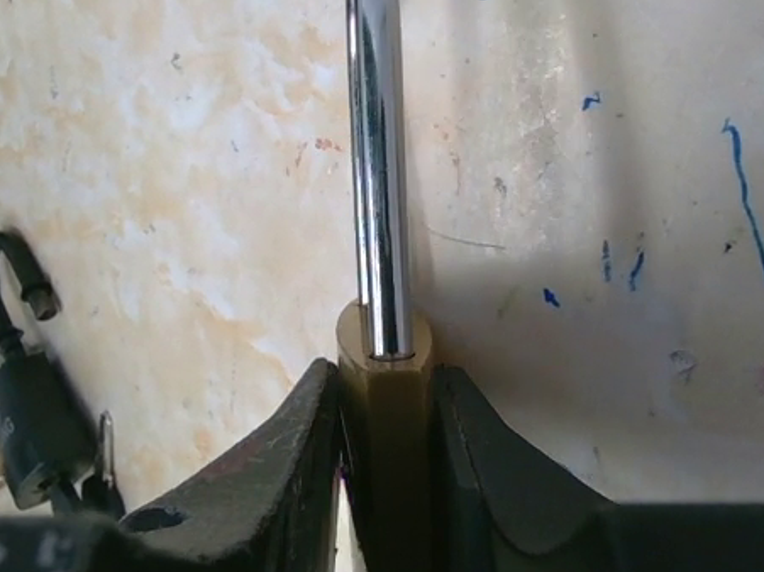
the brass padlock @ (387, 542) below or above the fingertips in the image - Below.
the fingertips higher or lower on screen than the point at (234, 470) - Higher.
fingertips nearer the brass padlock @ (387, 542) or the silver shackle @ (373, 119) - The brass padlock.
